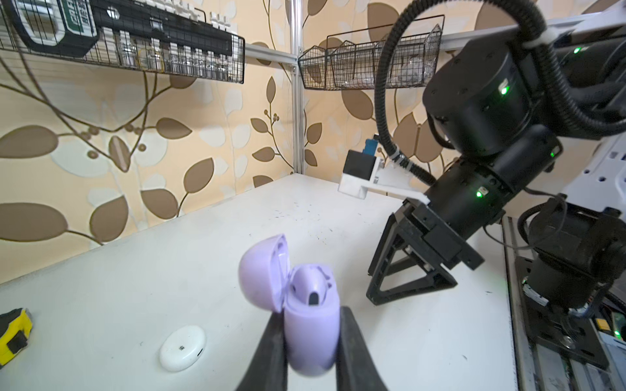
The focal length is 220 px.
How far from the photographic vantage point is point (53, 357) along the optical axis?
266 millimetres

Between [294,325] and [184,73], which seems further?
[184,73]

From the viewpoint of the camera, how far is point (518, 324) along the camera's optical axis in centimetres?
30.2

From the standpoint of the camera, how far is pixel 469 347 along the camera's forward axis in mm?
277

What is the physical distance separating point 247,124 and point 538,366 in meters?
0.794

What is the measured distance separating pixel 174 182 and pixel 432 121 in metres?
0.620

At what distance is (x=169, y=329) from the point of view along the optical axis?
0.979ft

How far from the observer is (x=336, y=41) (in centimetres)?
73.4

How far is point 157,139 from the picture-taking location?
21.23 inches

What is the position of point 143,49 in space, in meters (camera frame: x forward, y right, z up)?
(0.362, -0.281, 0.227)

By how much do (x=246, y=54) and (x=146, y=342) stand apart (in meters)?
0.691

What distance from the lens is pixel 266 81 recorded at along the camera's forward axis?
29.76 inches

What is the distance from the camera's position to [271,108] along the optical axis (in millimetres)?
800

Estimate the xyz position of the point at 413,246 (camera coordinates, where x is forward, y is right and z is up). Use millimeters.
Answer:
(200, 93, -44)

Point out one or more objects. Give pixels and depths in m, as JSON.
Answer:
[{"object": "open case", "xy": [309, 331], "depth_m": 0.069}]

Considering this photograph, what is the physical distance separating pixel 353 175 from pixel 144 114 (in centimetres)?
53.2

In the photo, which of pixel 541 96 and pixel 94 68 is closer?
pixel 541 96

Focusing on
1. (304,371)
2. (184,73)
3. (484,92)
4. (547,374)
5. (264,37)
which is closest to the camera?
(304,371)
